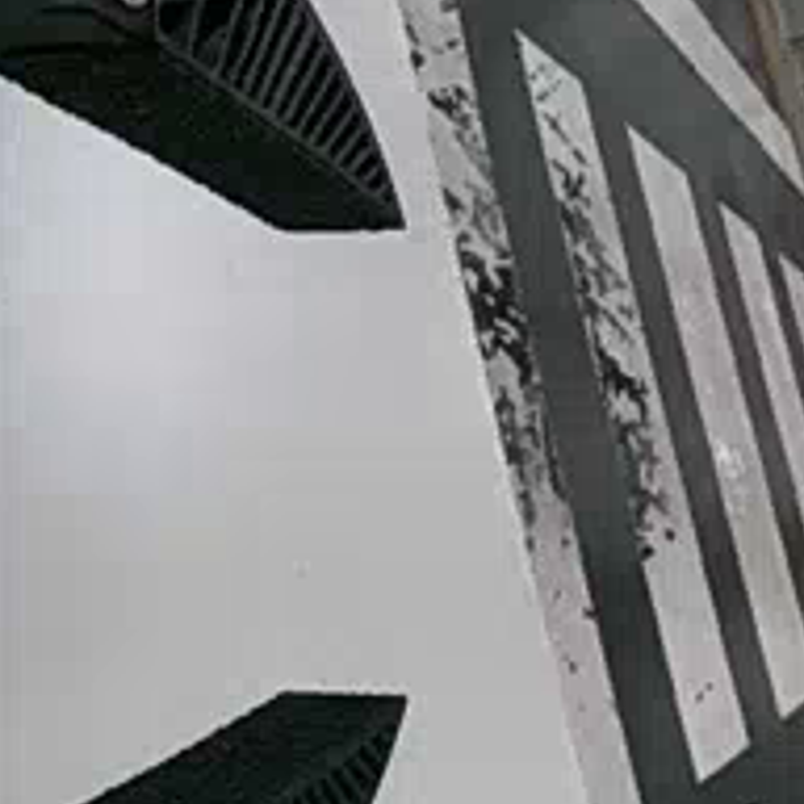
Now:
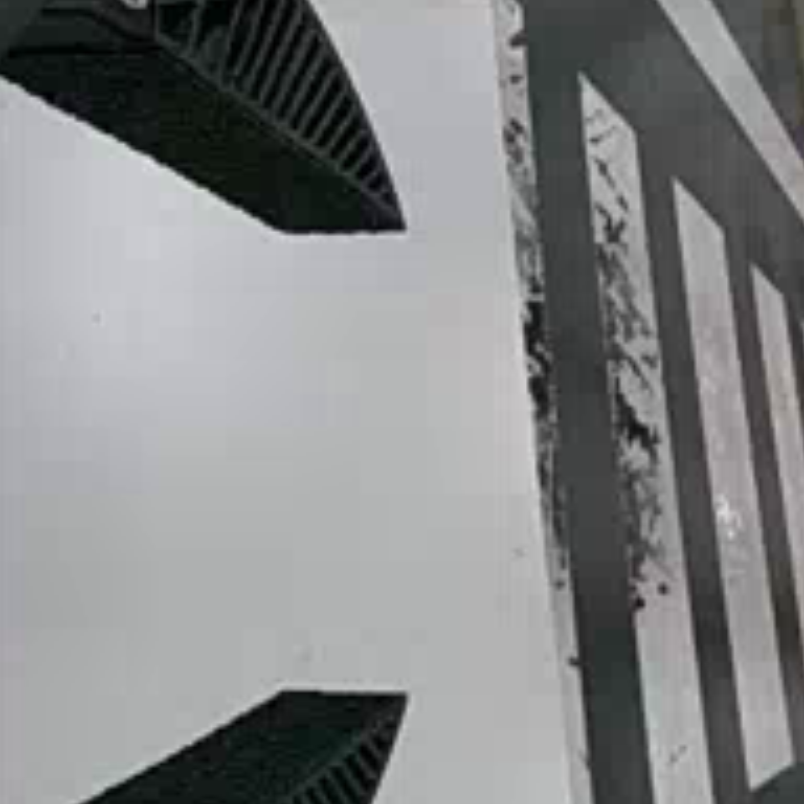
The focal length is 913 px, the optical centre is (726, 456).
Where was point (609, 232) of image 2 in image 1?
[569, 188]
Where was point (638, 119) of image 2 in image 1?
[582, 67]
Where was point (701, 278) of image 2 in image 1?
[669, 223]
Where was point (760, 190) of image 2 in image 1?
[719, 127]
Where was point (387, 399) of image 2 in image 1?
[332, 362]
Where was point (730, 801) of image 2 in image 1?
[762, 731]
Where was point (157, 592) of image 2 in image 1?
[130, 556]
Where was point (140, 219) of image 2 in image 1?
[59, 214]
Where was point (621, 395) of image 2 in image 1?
[602, 349]
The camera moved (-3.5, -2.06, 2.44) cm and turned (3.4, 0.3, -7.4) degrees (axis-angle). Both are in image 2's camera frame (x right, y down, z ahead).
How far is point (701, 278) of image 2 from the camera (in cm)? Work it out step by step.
Match in image 1: (669, 223)
Lens distortion: small
Without the rotation = (669, 223) rotated by (-3.4, -0.3, 7.4) degrees = (692, 274)
Shift in x = 692 − 701 = -9 px, too small to triangulate
Estimated depth ≈ 358.1 cm
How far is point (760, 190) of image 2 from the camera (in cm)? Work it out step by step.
Match in image 1: (719, 127)
Lens distortion: small
Without the rotation = (719, 127) rotated by (-3.4, -0.3, 7.4) degrees = (753, 188)
Shift in x = 753 − 760 = -7 px, too small to triangulate
Estimated depth ≈ 482.9 cm
